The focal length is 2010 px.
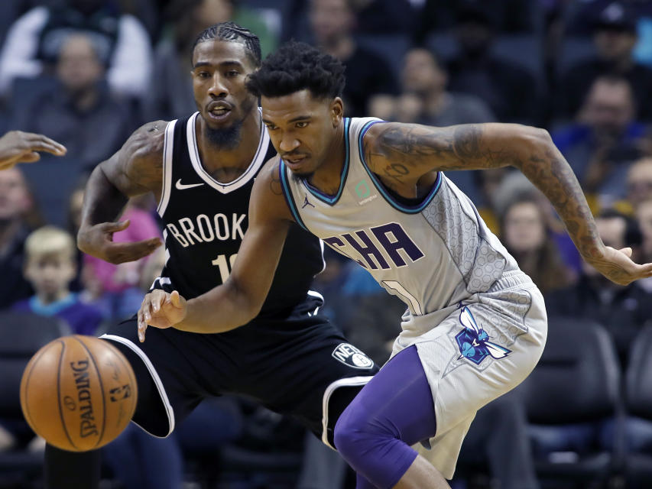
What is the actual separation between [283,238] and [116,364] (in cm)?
85

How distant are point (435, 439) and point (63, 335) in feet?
16.3

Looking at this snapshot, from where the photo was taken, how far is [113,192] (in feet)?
29.8

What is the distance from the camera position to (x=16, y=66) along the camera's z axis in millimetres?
17608

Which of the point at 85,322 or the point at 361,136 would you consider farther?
the point at 85,322

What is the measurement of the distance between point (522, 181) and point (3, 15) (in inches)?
281

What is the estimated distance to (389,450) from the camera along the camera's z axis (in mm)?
7188

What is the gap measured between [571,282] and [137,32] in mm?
5647

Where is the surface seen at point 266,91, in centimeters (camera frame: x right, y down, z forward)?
(-22, -57, 744)

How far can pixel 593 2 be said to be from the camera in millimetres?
17842

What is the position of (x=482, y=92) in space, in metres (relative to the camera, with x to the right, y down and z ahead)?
(1.33, -1.29, 17.10)

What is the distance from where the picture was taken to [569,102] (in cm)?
1734

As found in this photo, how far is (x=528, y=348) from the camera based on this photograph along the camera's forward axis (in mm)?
7748

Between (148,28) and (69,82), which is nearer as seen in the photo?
(69,82)

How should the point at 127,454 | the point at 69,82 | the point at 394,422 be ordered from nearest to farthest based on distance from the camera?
the point at 394,422
the point at 127,454
the point at 69,82

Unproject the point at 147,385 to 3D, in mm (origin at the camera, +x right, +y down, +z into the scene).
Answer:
(-773, 612, 8729)

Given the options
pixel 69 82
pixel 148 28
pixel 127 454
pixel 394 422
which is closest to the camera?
pixel 394 422

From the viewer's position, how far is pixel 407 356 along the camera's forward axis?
7599mm

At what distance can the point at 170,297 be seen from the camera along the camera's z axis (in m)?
7.52

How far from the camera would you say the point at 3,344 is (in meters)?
12.9

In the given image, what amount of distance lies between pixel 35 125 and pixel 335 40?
2.61 metres

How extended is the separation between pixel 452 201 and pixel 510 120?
957cm
